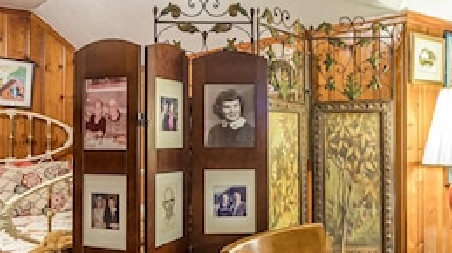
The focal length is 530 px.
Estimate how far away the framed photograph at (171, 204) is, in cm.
203.9
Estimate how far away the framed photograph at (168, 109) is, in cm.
203.8
